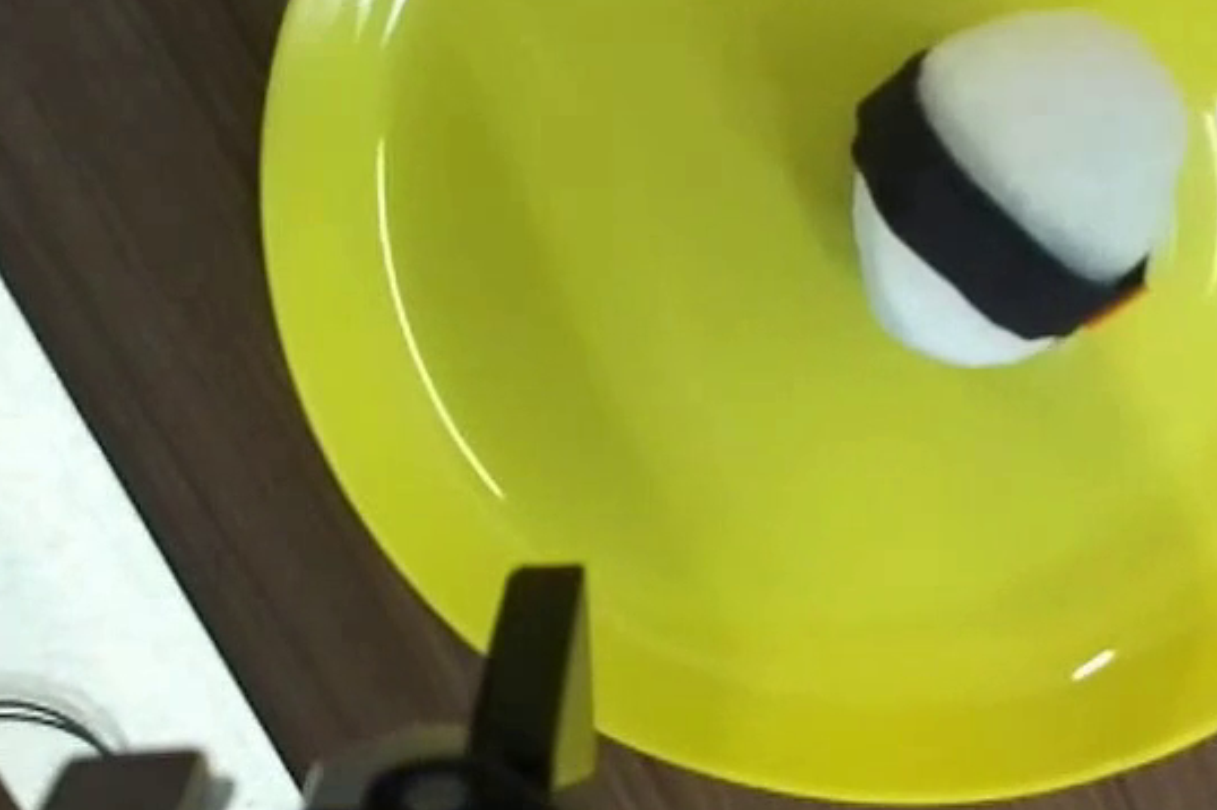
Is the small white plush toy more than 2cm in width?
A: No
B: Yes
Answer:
B
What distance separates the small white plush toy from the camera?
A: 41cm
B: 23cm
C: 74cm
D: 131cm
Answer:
B
